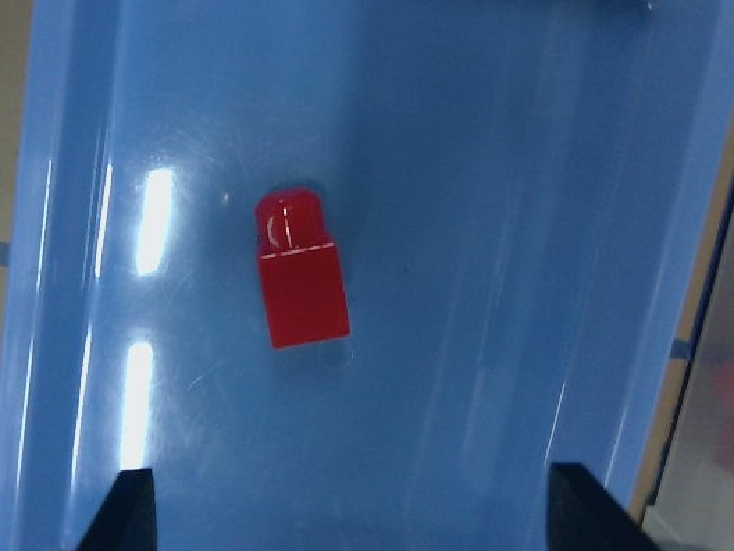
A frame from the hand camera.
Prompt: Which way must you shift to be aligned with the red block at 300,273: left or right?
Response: Left

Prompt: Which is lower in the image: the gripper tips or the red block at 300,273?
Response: The gripper tips

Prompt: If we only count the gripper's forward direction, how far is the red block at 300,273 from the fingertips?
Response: Approximately 9.5 cm

